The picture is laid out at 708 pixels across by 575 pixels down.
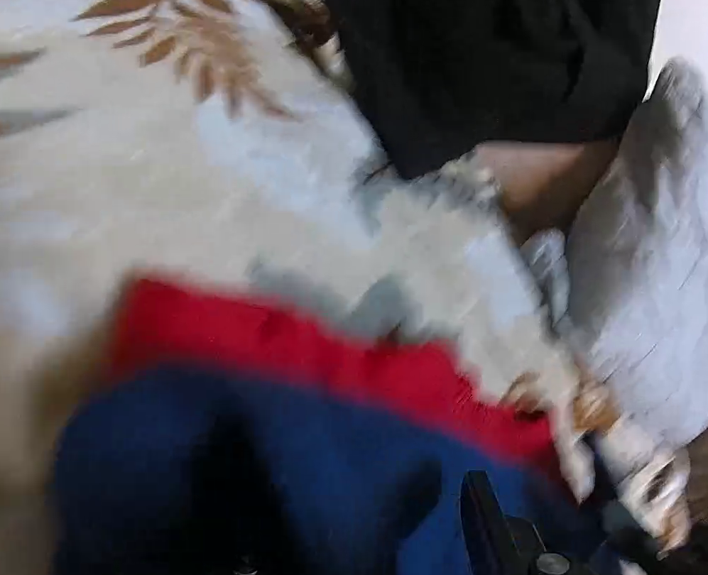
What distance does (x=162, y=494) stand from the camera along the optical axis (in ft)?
0.274

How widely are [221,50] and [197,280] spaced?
0.137m

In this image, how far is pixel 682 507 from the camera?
19.24 inches

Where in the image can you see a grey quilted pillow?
(667, 251)

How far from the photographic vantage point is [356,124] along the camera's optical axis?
273mm

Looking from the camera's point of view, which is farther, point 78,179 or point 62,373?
point 78,179

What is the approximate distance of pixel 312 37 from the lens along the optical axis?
25.7 centimetres

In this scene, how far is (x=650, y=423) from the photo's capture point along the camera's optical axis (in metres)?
0.466

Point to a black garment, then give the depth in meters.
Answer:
[488, 9], 0.286 meters

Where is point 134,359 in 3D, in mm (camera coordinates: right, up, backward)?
(-62, -18, -110)

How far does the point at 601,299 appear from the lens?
0.350 metres

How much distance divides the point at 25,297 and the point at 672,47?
83.8 centimetres

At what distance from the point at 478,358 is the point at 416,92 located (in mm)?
200

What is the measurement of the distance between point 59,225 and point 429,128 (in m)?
0.269

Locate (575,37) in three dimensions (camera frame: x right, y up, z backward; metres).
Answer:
(0.196, 0.250, -0.325)

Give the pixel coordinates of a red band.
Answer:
(290, 336)

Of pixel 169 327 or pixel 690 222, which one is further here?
pixel 690 222

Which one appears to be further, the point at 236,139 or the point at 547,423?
the point at 547,423

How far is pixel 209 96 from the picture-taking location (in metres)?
0.185

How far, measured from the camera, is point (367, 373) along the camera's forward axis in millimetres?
166
